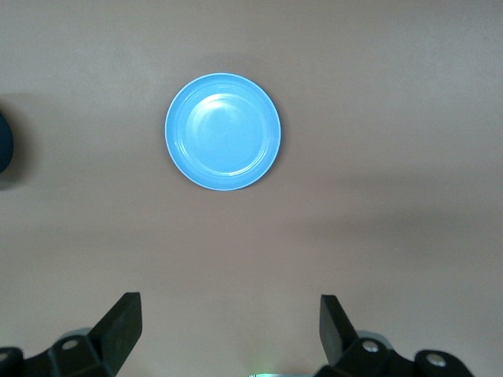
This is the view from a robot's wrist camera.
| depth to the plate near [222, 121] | 53.6 centimeters |
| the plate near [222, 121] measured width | 19.8 centimeters |
